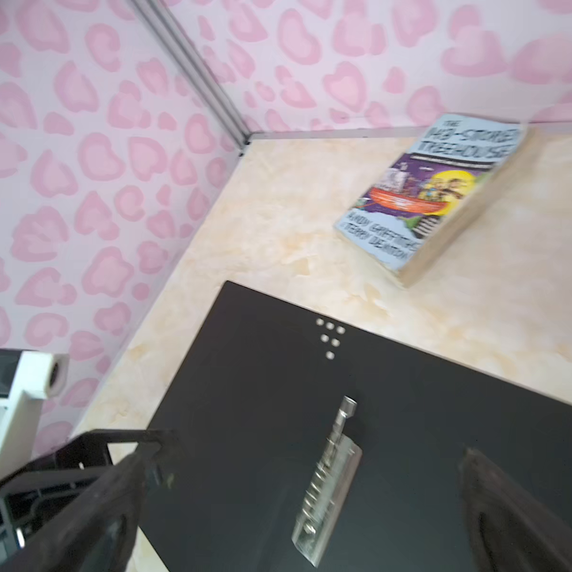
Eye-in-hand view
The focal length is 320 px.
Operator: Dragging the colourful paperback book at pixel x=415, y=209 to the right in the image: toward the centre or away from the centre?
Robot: Away from the centre.
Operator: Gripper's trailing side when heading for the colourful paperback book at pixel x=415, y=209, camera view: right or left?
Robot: Left.
